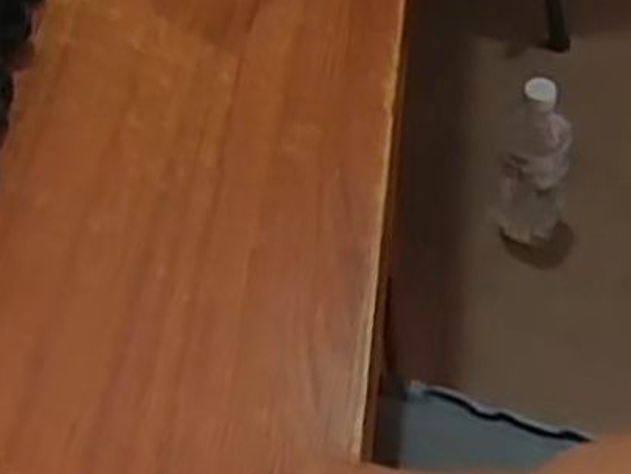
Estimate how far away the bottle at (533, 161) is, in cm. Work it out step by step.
Opposite edges: (544, 76), (524, 245)
Physical span ≈ 17.3 cm
Span in the image = √((544 − 524)² + (245 − 76)²) = 170 px
Focal length ≈ 1050 px
Depth = focal length × physical span / span in the image = 1050 × 17.3 / 170 = 106.9 cm
